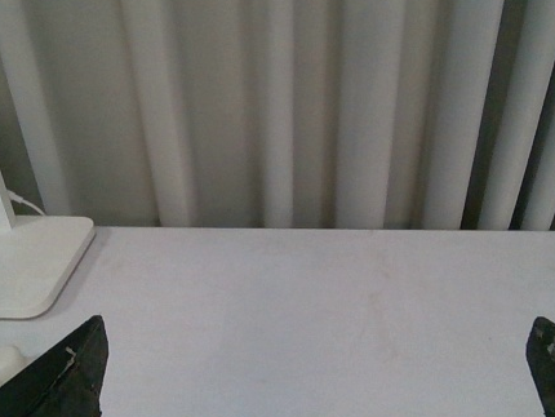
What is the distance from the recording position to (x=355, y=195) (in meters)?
0.61

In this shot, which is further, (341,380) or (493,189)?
(493,189)

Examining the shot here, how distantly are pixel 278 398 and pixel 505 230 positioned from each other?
0.37m

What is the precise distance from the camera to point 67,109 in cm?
60.6

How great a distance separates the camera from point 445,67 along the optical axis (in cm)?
55.2

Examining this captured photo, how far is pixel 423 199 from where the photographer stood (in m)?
0.64

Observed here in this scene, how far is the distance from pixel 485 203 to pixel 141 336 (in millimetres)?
424

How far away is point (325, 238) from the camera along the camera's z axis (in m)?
0.57

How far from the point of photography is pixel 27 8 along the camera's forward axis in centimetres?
53.8

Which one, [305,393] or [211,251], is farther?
[211,251]

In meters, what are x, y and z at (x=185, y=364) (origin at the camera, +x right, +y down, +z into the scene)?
(-0.075, 0.126, 0.412)

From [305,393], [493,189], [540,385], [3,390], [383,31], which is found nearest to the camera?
[3,390]

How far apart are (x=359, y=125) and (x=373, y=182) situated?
7.0 cm

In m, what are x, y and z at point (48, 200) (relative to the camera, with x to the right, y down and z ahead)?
(-0.291, -0.010, 0.643)

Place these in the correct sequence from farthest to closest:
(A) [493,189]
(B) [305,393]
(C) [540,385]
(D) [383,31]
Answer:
(A) [493,189]
(D) [383,31]
(B) [305,393]
(C) [540,385]

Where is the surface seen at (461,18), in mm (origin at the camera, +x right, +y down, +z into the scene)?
(184, -190, 519)

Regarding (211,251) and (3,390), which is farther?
(211,251)

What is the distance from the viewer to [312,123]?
1.961 feet

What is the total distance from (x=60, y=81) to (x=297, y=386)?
43.5 centimetres

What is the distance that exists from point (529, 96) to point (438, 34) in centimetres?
11.4

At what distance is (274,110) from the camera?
1.869 ft

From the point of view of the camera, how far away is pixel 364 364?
412 mm

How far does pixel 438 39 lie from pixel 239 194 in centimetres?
29.3
